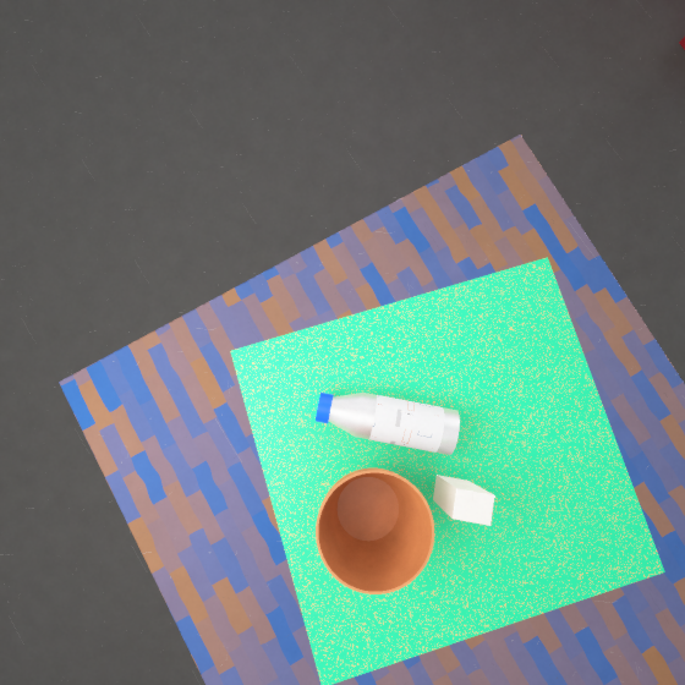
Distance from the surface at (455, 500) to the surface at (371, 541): 0.118 meters
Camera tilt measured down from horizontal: 82°
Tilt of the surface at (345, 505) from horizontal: 1°
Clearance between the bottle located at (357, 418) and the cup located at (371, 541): 0.028 meters
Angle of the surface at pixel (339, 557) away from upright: 9°
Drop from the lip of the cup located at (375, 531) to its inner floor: 0.089 meters
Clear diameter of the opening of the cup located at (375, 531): 0.095 meters
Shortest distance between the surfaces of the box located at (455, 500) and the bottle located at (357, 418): 0.024 meters
